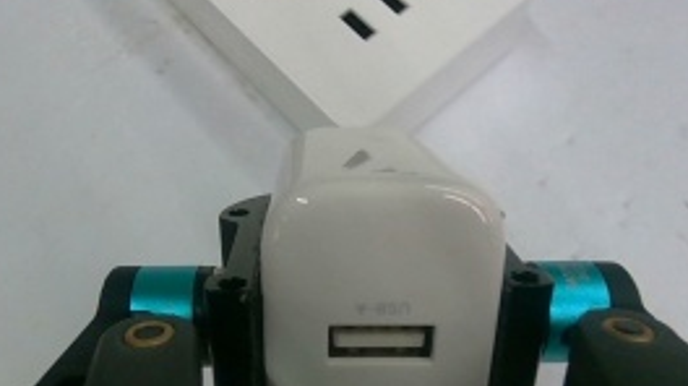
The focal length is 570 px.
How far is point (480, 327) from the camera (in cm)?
8.3
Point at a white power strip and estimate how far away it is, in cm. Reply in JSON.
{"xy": [358, 37], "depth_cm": 17.7}
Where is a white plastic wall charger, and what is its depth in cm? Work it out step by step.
Location: (384, 241)
Edge pixels: (264, 326), (493, 326)
Size in pixels = 493 - 264 = 229 px
Real size ≈ 3.4 cm
Distance = focal length × real size / size in pixels = 570 × 3.4 / 229 = 8.5 cm
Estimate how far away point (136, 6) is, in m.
0.22
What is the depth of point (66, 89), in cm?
21.2
